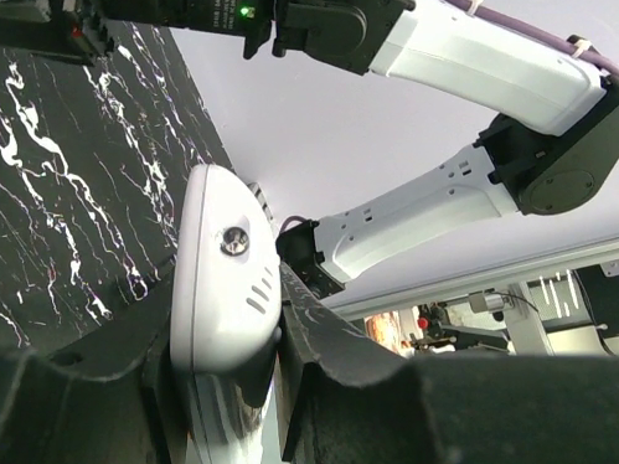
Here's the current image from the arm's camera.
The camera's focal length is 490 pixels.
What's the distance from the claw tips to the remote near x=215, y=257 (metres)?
0.064 m

